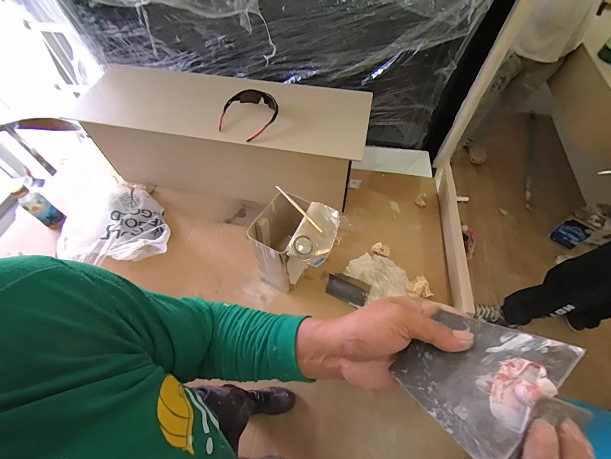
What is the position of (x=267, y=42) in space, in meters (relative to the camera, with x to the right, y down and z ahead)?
(-0.117, -0.584, 0.927)

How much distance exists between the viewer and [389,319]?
265mm

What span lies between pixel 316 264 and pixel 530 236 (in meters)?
1.945

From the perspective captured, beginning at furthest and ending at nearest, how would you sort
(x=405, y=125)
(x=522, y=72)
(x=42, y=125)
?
(x=522, y=72), (x=42, y=125), (x=405, y=125)

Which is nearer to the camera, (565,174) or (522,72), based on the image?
(522,72)

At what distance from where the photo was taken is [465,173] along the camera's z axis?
2313mm

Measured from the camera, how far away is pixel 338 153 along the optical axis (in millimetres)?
786

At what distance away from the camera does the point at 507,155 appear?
2.176 meters

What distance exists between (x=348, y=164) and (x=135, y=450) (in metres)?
0.726

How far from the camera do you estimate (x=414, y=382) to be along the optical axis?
259 millimetres

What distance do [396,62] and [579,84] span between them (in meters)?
1.437

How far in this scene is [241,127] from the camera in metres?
0.832

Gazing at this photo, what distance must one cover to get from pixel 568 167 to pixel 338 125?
2.220 meters

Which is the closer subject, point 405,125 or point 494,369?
point 494,369

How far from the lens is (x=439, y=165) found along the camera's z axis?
123.7cm

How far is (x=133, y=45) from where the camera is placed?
1.096 meters

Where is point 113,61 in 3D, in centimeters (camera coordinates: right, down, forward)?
(-76.9, -67.3, 119.3)

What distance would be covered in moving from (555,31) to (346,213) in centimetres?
144.0

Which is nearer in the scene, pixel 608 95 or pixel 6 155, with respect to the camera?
pixel 608 95

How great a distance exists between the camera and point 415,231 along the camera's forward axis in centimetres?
99.8

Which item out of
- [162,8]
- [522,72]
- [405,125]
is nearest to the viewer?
[162,8]

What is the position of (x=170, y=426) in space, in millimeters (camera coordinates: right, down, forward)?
(-107, 155, 234)

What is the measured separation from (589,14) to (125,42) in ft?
6.629
